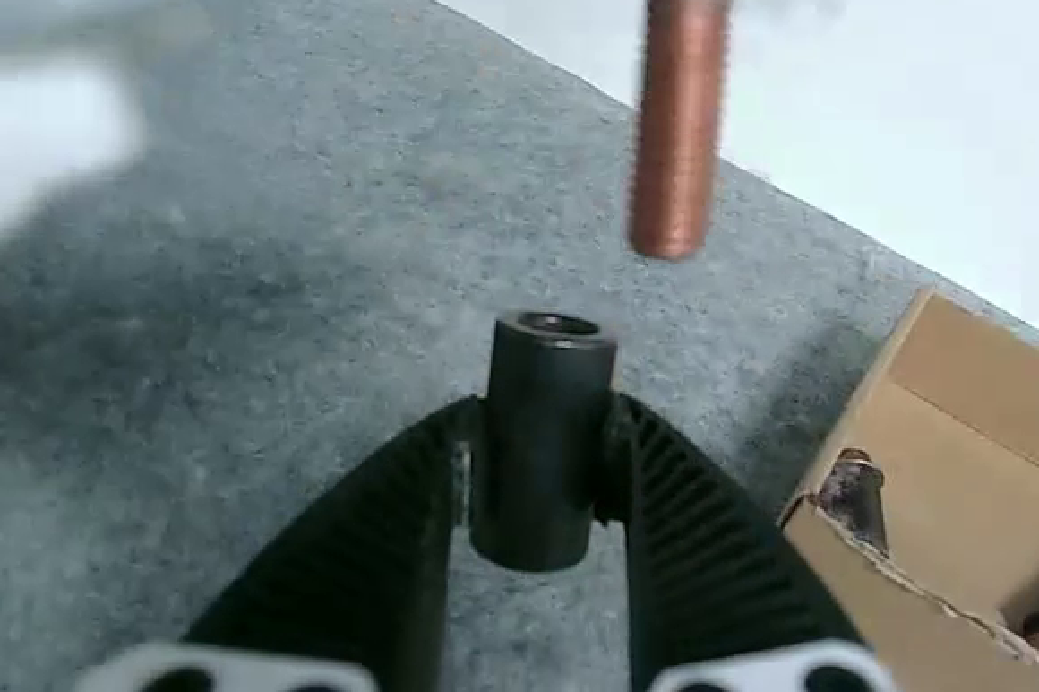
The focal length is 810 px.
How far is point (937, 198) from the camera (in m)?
0.483
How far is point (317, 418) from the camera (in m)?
0.267
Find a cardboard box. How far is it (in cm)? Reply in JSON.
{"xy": [1002, 450], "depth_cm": 36.8}
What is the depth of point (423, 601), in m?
0.086
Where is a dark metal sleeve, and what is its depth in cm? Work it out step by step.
Location: (545, 411)
Opposite edges: (476, 432), (598, 452)
Apparent size = √((598 - 476)² + (452 - 432)²) = 124 px
True size ≈ 1.9 cm
Distance = focal length · true size / apparent size = 810 · 1.9 / 124 = 12.4 cm
